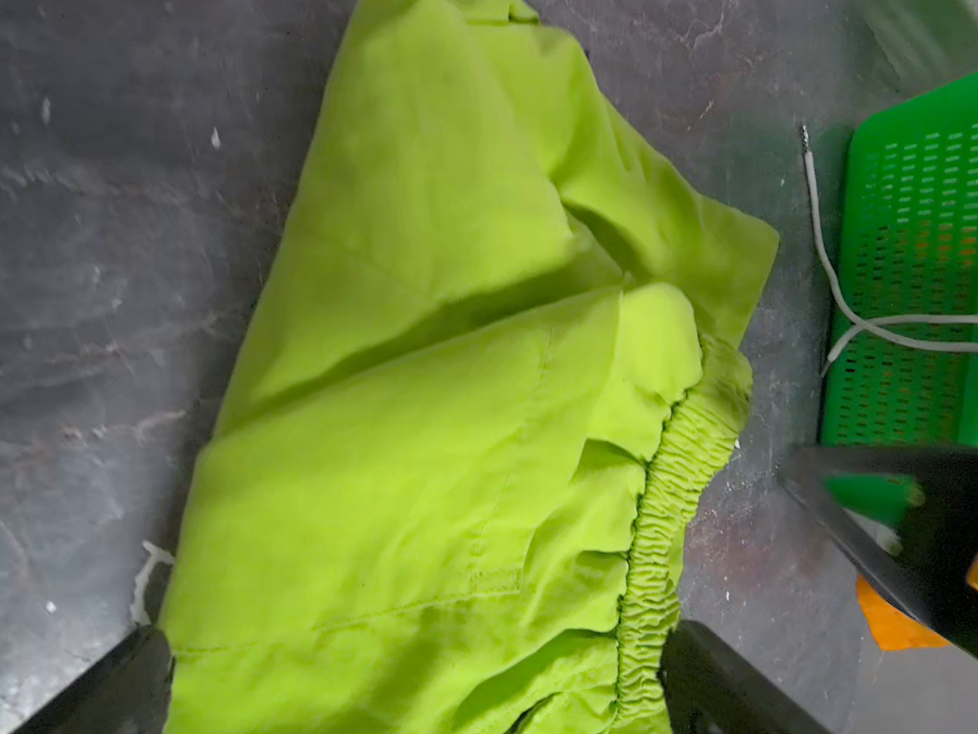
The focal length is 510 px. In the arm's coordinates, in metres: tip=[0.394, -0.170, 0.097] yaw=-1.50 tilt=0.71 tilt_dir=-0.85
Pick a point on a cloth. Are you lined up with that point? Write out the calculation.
Cloth: at (482, 417)
Going straight down, the gripper lands at: (301, 565)
Gap right in the image: about 0.050 m
Gap up in the image: about 0.036 m
Image right, in the arm's axes = (cos(yaw), sin(yaw)) = (cos(-1.50), sin(-1.50)) = (0.071, -0.997)
Image up, in the arm's axes = (-sin(yaw), cos(yaw)) = (0.997, 0.071)
Move = gap right * image right + gap up * image up = 0.050 * (0.071, -0.997) + 0.036 * (0.997, 0.071) = (0.039, -0.047) m
Target = tip + move = (0.394, -0.170) + (0.039, -0.047) = (0.433, -0.217) m
Distance to move = sqrt(0.039^2 + (-0.047)^2) = 0.061 m
Lined up (within 0.02 m)? 0.061 >= 0.02, so no
